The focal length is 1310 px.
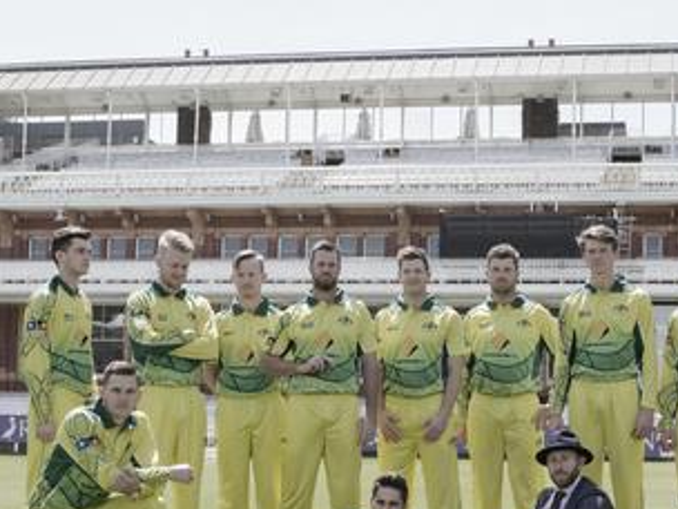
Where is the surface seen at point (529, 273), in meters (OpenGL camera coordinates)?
(5.55, -0.55, -37.95)

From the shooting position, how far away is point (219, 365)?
32.6ft

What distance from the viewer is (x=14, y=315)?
1788 inches

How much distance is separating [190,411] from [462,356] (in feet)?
6.63

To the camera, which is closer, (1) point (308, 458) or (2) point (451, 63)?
(1) point (308, 458)

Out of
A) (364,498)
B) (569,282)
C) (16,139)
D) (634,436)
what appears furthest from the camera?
(16,139)

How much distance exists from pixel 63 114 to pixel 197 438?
45.2 metres

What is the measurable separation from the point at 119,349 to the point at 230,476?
34057 millimetres

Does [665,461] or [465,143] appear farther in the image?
[465,143]

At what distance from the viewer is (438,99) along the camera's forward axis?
157 ft

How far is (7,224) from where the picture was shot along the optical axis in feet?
149

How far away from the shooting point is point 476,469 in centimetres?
972

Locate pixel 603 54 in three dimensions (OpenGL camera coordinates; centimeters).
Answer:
(940, 711, -4629)

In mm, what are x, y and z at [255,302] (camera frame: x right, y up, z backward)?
(-631, -364, -10037)

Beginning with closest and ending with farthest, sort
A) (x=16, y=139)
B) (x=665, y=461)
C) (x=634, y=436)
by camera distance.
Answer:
1. (x=634, y=436)
2. (x=665, y=461)
3. (x=16, y=139)

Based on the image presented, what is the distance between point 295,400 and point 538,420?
5.88 feet

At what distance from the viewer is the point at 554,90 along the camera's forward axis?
151 feet

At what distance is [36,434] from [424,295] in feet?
9.85

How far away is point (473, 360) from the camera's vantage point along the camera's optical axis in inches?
384

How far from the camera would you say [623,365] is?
9301 millimetres

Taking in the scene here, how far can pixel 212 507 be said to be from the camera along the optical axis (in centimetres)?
1547

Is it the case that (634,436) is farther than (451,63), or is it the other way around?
(451,63)

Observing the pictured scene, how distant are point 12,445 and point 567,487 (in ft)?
78.6
